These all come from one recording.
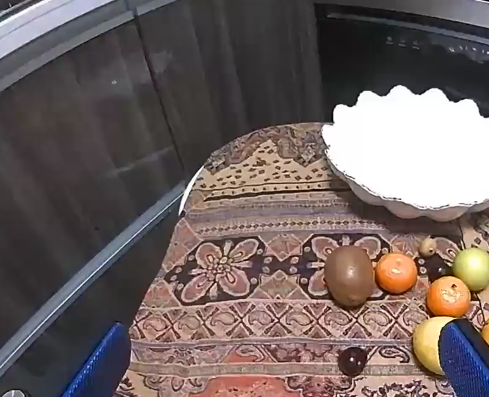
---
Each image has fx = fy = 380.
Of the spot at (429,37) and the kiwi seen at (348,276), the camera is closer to the kiwi seen at (348,276).
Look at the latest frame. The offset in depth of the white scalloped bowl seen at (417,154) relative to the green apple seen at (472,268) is 0.201 metres.
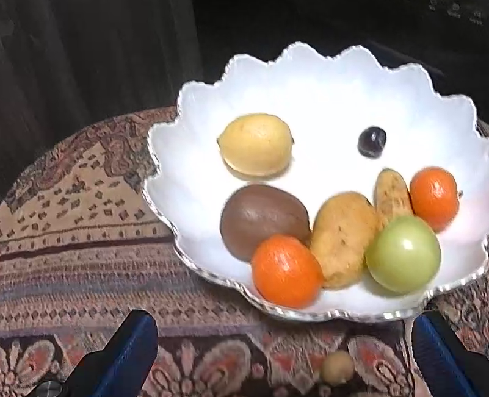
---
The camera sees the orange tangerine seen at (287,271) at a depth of 0.210 metres.
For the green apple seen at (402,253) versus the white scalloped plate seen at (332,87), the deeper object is the white scalloped plate.
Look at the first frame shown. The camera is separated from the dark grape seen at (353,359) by 0.325 metres.
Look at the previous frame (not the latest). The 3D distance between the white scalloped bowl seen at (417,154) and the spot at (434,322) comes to 0.319 metres.
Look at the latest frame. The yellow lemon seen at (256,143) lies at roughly 0.301 metres from the camera.
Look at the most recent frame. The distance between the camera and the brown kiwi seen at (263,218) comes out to 0.248 metres.
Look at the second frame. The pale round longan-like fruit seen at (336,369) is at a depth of 0.209 metres.
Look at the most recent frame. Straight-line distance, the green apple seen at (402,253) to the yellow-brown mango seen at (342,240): 0.048 metres.
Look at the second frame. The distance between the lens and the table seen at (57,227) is 0.326 metres.
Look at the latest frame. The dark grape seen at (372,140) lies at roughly 0.324 metres from the camera.
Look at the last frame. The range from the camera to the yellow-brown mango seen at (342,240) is 0.244 metres.
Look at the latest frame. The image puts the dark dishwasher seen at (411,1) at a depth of 0.378 metres.
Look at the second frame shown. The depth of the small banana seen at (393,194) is 0.273 metres.
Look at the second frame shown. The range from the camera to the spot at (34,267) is 0.299 metres.
